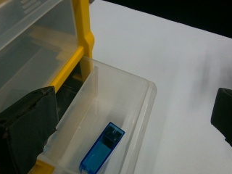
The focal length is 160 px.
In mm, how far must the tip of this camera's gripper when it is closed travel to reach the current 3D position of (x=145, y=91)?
66

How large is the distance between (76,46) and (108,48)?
192 mm

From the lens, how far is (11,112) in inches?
2.44

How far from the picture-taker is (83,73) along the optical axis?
222 mm

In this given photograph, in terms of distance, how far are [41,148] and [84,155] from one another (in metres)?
0.169

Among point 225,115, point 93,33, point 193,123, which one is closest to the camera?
point 225,115

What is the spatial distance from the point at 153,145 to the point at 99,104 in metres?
0.112

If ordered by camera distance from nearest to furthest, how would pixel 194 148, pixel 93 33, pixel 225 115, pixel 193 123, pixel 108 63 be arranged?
1. pixel 225 115
2. pixel 194 148
3. pixel 193 123
4. pixel 108 63
5. pixel 93 33

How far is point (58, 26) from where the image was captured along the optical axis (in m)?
0.138

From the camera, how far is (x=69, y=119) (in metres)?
0.164

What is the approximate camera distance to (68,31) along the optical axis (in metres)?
0.149

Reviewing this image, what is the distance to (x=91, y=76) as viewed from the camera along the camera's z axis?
0.192 meters

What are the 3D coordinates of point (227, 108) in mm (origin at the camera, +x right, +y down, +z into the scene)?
(54, 10, 74)

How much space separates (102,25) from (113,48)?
0.284ft

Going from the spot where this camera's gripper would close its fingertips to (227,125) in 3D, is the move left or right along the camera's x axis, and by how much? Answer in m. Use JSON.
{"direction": "right", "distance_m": 0.042}

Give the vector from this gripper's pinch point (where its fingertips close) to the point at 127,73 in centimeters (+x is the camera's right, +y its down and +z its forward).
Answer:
(0.1, -2.5, 7.6)

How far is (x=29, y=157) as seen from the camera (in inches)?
2.55

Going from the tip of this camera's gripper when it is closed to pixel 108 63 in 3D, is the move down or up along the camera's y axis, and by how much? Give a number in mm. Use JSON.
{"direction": "up", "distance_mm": 57}

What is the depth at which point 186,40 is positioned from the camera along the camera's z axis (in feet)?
1.312

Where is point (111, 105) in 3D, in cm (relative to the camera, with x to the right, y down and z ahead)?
(-0.8, 3.2, 27.6)

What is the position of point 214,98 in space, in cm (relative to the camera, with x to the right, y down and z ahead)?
(19.3, 2.3, 30.3)

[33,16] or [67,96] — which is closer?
[33,16]

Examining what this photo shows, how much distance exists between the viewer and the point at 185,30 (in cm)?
42.6

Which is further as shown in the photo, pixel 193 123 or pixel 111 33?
pixel 111 33

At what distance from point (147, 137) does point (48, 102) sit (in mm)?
204

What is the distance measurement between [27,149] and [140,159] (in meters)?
0.200

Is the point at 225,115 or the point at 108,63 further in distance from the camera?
the point at 108,63
